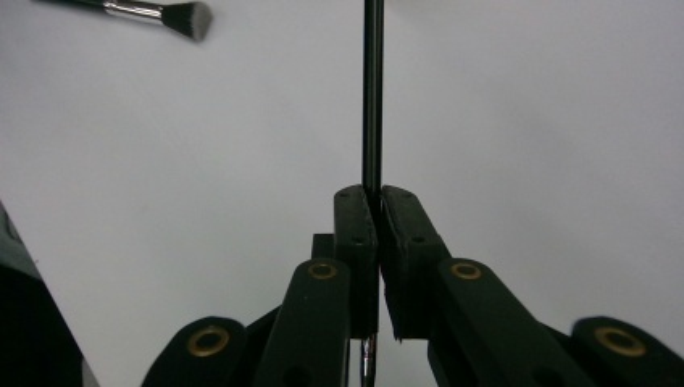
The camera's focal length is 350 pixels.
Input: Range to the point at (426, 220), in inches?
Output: The depth is 3.4 in.
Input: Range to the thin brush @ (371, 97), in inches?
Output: The depth is 3.4 in.
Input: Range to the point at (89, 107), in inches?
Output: The depth is 9.5 in.
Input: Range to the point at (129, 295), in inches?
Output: The depth is 8.1 in.
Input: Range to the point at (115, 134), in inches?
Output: The depth is 9.2 in.
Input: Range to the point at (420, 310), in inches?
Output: The depth is 3.0 in.
